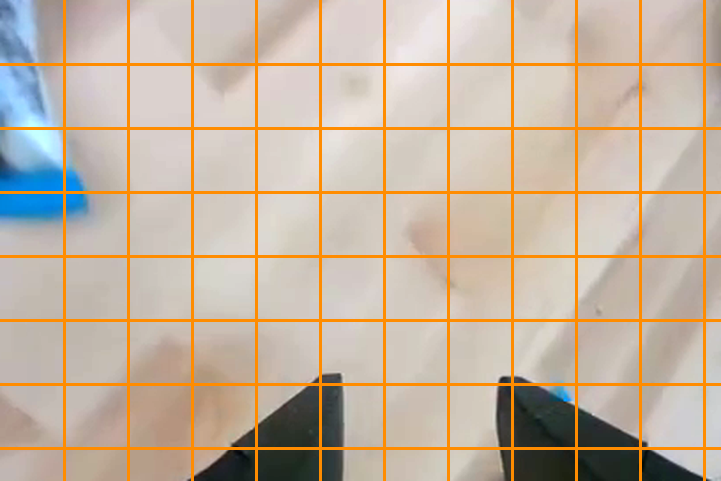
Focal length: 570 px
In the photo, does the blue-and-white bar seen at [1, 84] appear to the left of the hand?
Yes.

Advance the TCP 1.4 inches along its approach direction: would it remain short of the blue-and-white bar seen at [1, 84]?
Yes.

